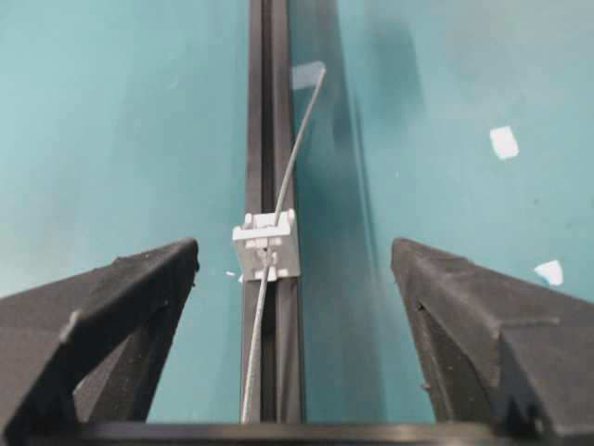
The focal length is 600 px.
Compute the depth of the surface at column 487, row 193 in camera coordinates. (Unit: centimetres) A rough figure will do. about 27 cm
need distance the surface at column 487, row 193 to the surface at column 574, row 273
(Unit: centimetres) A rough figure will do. about 5 cm
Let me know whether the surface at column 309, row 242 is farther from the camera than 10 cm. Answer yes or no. yes
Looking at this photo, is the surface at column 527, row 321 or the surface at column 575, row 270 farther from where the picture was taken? the surface at column 575, row 270
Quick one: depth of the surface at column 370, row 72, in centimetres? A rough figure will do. about 33 cm
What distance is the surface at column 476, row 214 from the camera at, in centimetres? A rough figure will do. about 27 cm
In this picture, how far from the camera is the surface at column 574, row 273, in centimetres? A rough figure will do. about 24 cm
